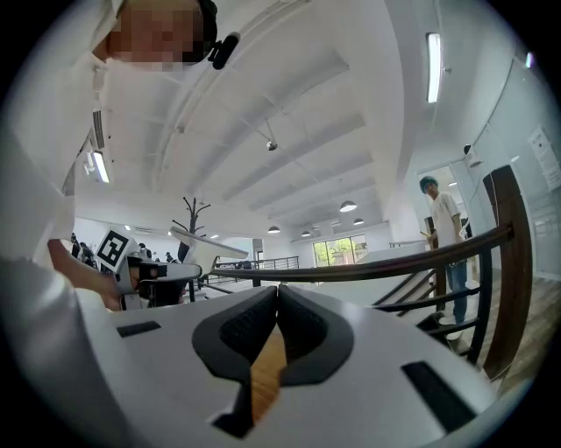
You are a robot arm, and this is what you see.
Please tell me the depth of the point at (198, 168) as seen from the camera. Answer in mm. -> 3231 millimetres
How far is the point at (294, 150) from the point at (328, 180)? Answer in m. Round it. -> 1.64 metres
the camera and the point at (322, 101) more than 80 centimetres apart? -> Yes
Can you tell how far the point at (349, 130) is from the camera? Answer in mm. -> 2486 millimetres
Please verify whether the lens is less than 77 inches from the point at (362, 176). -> No
